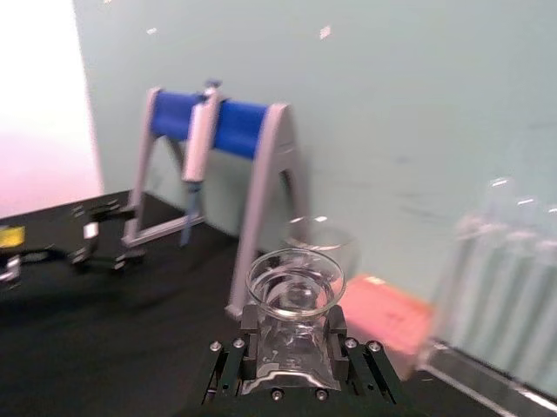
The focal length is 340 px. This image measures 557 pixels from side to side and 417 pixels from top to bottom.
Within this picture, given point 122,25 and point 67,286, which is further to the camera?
point 122,25

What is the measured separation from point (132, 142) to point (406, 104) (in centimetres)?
71.5

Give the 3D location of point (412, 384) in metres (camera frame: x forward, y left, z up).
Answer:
(0.371, -0.148, -0.192)

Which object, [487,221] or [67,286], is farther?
[67,286]

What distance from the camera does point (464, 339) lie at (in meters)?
0.414

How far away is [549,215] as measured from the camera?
1.055ft

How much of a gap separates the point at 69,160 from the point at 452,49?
105.1cm

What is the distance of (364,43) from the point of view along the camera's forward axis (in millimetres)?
403

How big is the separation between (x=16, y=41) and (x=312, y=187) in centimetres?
86.7

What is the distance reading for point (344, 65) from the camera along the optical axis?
16.86 inches

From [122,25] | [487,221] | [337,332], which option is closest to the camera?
[337,332]

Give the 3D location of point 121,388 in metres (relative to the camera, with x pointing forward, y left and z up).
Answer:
(0.349, 0.159, -0.185)

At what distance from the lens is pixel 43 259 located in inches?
14.62

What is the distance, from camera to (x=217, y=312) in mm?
464

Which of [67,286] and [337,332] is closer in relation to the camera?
[337,332]

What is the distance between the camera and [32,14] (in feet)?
2.797

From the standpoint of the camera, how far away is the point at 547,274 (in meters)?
0.336

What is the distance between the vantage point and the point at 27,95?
0.897m

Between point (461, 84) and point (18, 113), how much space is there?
40.93 inches

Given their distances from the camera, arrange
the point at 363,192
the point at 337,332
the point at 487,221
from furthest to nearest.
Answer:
the point at 363,192 > the point at 487,221 > the point at 337,332

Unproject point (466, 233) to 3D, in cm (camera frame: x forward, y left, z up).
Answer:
(37.3, -20.8, -2.7)

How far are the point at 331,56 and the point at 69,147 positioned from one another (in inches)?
35.23

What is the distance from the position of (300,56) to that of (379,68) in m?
0.119
